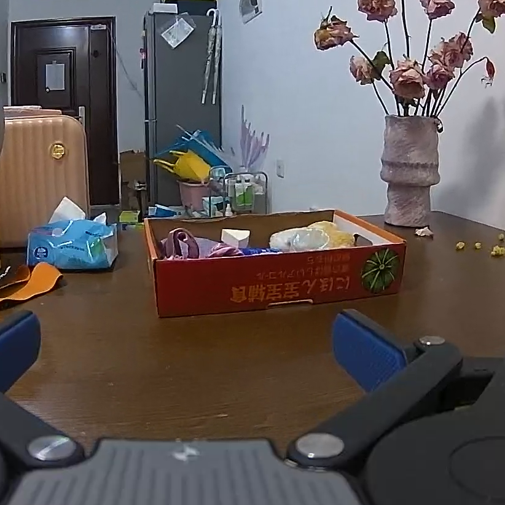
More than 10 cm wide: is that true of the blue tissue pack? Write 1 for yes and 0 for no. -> 0
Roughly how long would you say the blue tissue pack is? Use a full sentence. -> Lengthwise, the blue tissue pack comes in at around 14.1 cm.
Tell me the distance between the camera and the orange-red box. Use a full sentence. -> In this image, the depth of the orange-red box is roughly 54.6 cm.
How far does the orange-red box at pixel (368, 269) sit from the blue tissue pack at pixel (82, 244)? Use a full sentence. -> The real-world distance between the blue tissue pack at pixel (82, 244) and the orange-red box at pixel (368, 269) is approximately 41.2 cm.
